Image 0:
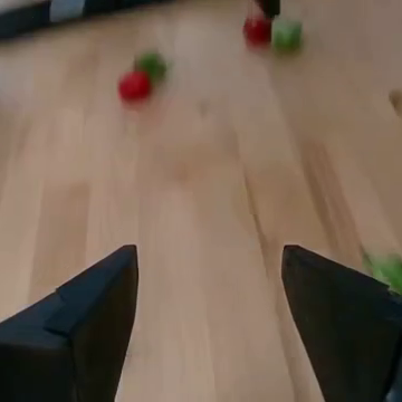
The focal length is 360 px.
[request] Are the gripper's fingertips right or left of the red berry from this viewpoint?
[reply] right
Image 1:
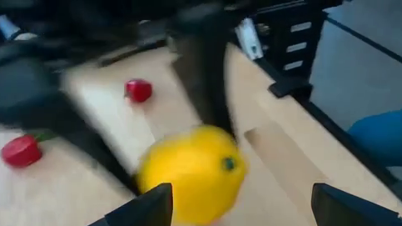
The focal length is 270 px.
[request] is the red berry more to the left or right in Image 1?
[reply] left
